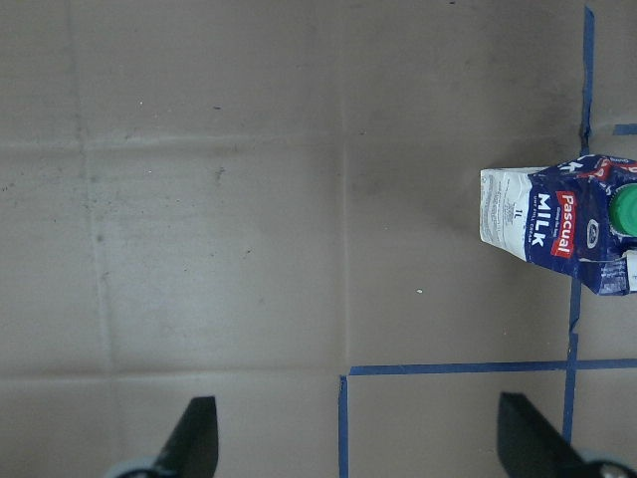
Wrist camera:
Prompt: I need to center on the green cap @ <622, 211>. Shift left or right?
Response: right

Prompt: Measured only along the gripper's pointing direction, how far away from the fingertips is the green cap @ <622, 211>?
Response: Around 11.2 cm to go.

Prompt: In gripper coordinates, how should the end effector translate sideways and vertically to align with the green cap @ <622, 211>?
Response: Go 16.0 cm right and 6.3 cm up.

